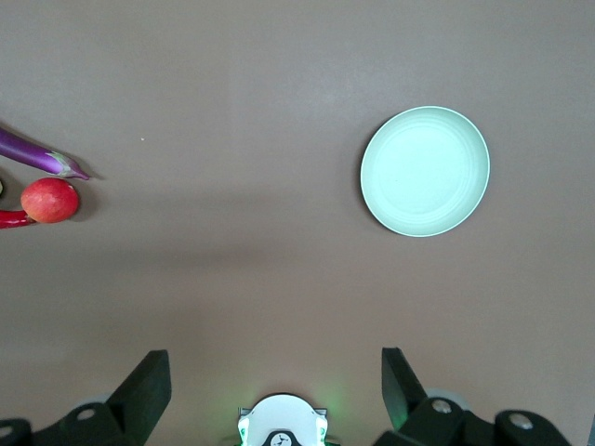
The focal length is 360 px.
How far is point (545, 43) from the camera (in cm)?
58.8
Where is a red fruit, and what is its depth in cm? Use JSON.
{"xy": [50, 200], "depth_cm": 58.3}
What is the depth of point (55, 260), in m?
0.672
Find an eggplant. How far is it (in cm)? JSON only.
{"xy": [37, 157], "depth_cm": 58.9}
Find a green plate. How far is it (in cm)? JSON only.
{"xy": [425, 172], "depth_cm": 63.6}
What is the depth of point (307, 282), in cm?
68.9
